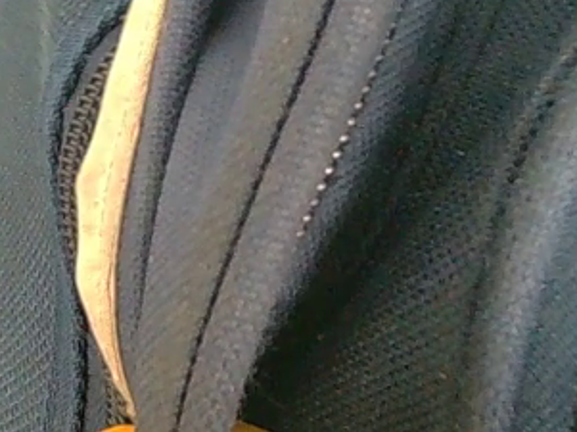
Query: Give me the range from the camera to the spot at pixel (405, 315). Use m. Format: JSON
Result: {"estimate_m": 0.082}
Query: What distance separates the spot at pixel (140, 131) from the camera (m)? Format: JSON
Result: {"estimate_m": 0.083}
Query: What depth does the camera see the spot at pixel (194, 175) at (m)? Format: JSON
Result: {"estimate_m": 0.078}
Query: Tell me the distance from the viewpoint to the spot at pixel (415, 379). Use m. Format: JSON
Result: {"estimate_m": 0.080}
Query: What's the 3D distance the spot at pixel (495, 20) to the spot at pixel (415, 379) (m)? Format: JSON
Result: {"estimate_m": 0.039}
Query: How far do you reckon the spot at pixel (359, 329) is from the spot at pixel (140, 131) (m)? Format: JSON
Result: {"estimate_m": 0.032}
Query: Could you work out the distance between the spot at pixel (194, 175) and the spot at pixel (405, 315) (m)? Format: JSON
Result: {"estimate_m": 0.026}
Query: What's the depth of the spot at pixel (359, 329) in this frame (m)? Format: JSON
Result: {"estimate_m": 0.084}
